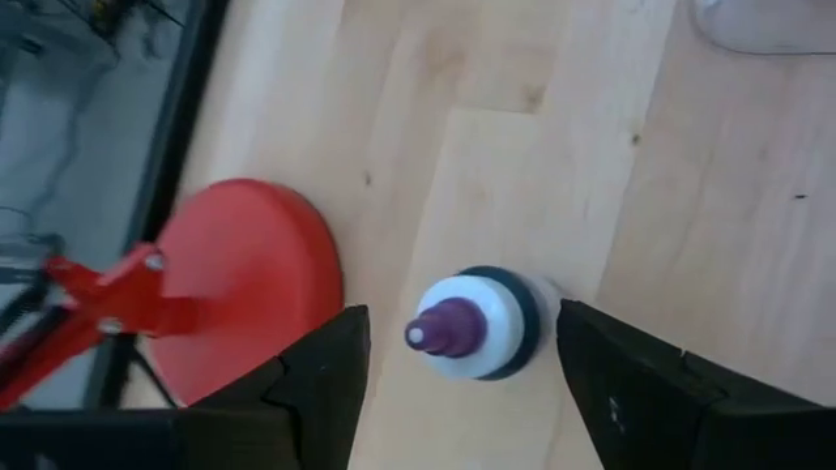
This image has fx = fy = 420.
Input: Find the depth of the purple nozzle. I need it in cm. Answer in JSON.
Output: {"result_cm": 12.8}
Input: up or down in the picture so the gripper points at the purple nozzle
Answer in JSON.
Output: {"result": "down"}
